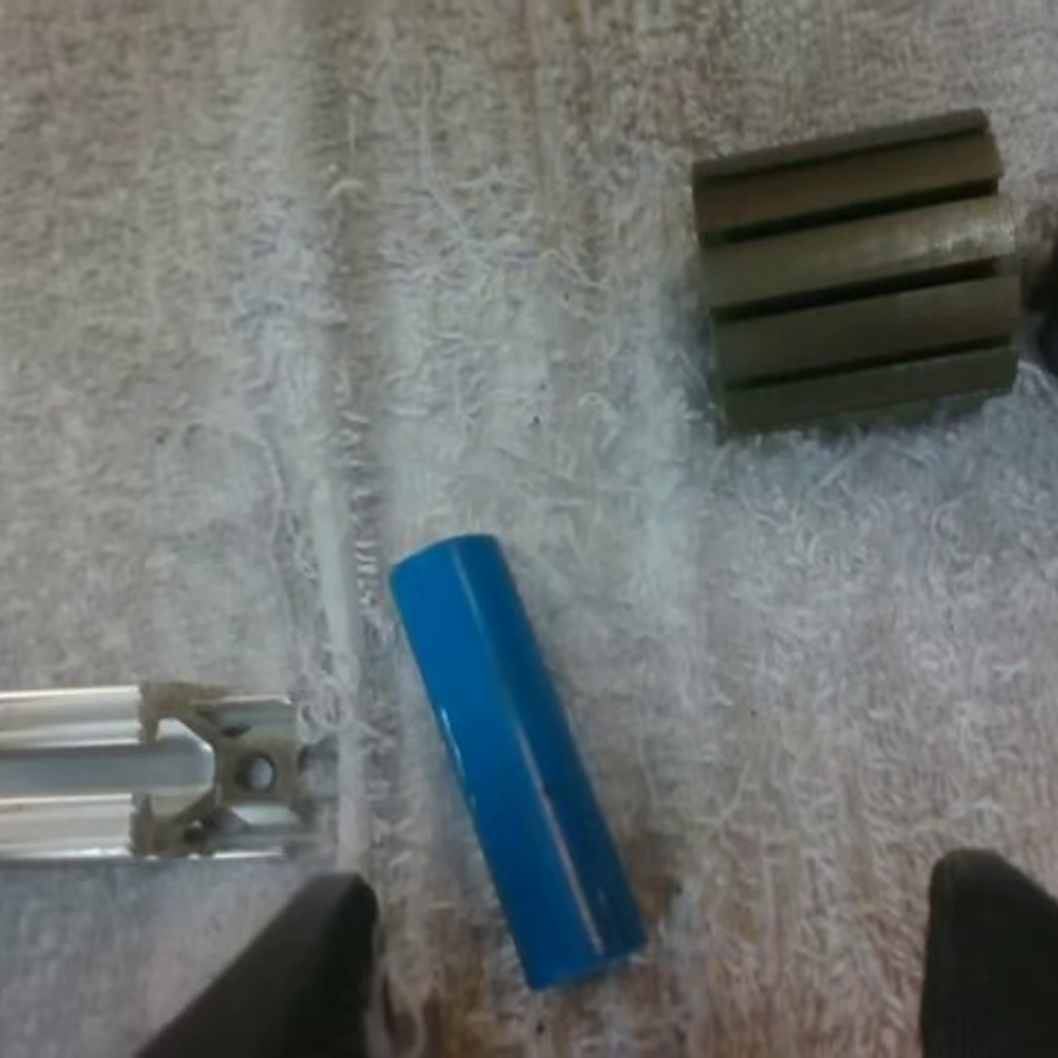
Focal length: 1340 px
Determine whether the smooth blue cylinder at (x=512, y=761) is narrower than 4.1 centimetres.
Answer:
yes
closest to cam between the fuzzy mat at (x=128, y=331) and the smooth blue cylinder at (x=512, y=761)? Answer in a sentence.
Answer:
The smooth blue cylinder is closest.
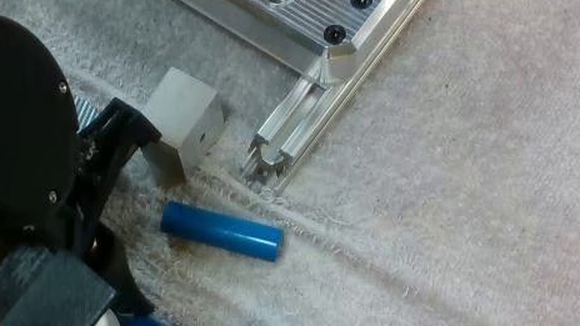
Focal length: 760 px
Determine whether the loose blue cylinder at (x=220, y=231) is narrower than 4 centimetres.
Answer:
yes
